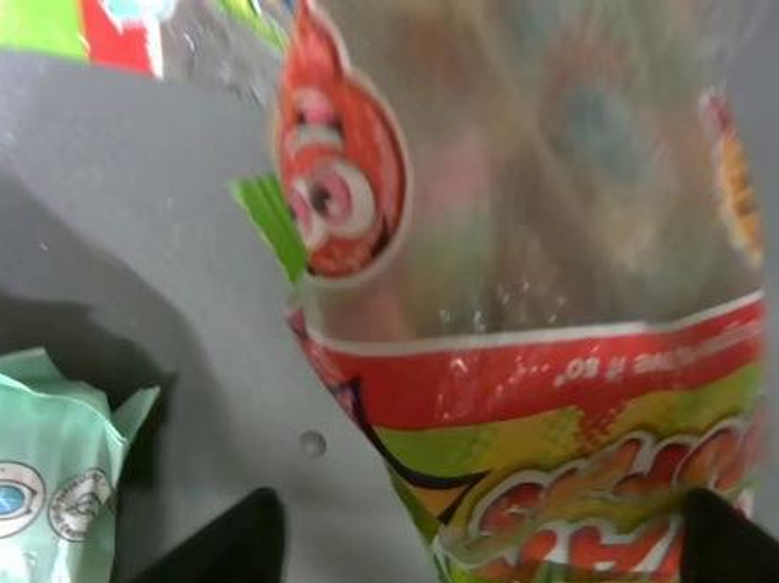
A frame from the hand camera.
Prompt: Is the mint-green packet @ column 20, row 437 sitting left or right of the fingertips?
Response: It's left for the mint-green packet @ column 20, row 437.

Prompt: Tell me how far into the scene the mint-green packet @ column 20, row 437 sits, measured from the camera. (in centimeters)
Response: I'd estimate 11.6 centimeters.

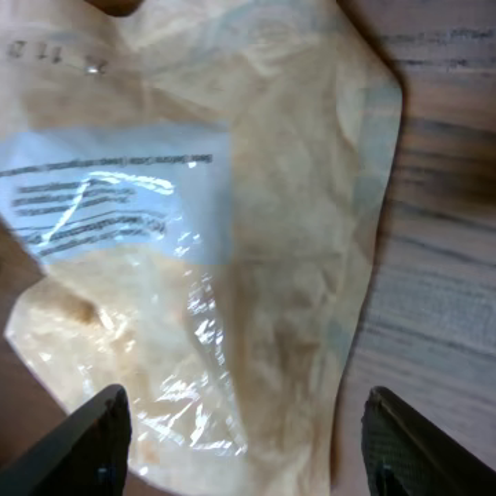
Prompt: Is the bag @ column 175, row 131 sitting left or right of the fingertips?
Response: It's left for the bag @ column 175, row 131.

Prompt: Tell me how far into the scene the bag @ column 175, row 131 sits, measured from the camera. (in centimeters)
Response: I'd estimate 11.0 centimeters.

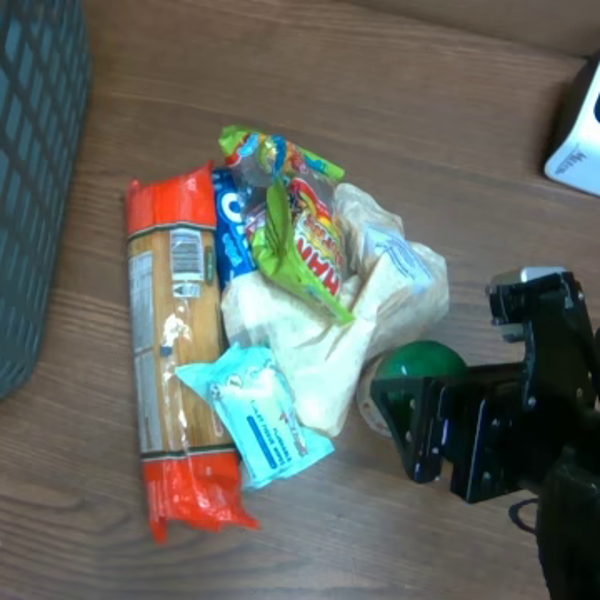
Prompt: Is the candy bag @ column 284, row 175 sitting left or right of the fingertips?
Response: It's right for the candy bag @ column 284, row 175.

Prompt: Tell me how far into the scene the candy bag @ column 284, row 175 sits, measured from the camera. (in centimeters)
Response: I'd estimate 41.9 centimeters.

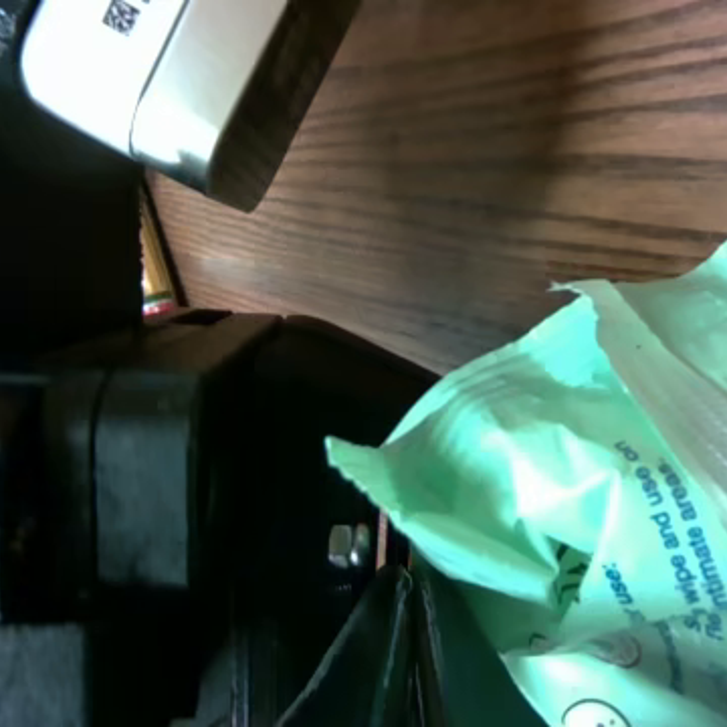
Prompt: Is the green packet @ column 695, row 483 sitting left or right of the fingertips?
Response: It's right for the green packet @ column 695, row 483.

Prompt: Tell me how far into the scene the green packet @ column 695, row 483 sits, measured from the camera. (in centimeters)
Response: I'd estimate 7.0 centimeters.

